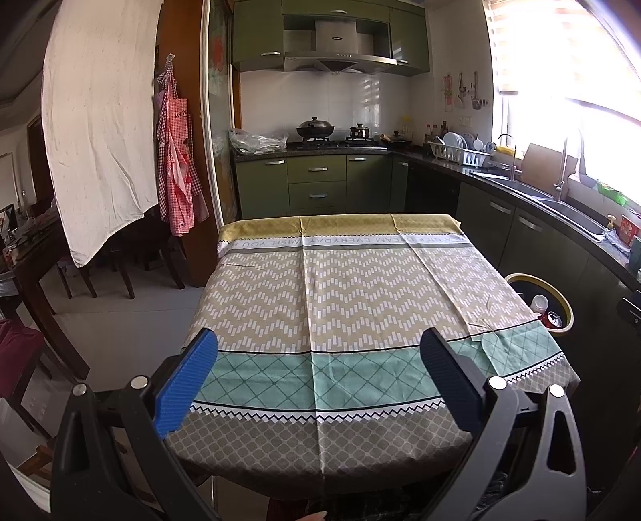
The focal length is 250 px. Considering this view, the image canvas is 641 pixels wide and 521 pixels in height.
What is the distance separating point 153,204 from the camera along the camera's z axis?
41.15 inches

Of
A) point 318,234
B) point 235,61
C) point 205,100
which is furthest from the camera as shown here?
point 235,61

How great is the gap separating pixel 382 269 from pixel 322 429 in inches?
12.39

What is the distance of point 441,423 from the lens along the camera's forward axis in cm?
20.0

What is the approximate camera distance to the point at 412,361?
27.8 centimetres

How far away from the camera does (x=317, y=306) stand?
37.7 centimetres

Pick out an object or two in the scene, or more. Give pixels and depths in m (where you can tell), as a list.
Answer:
- red apron (178, 160): 1.078 m
- white sheet (100, 120)
- patterned cloth (341, 304): 0.380 m

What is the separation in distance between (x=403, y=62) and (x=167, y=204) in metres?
2.142

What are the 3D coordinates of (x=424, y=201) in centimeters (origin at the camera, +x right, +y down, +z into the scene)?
(69.7, -40.2, 148.1)

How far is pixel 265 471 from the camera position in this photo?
0.551 feet

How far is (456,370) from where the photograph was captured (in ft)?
0.240

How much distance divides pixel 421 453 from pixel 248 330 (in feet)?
0.898

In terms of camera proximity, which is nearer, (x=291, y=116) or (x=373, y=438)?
(x=373, y=438)

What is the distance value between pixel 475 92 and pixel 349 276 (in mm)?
1900

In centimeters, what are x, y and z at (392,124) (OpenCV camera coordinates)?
(74.7, -138.4, 211.6)

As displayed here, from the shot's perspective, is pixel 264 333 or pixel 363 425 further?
pixel 264 333

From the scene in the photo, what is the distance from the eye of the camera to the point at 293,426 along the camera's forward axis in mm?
214

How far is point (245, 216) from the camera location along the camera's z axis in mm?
1934
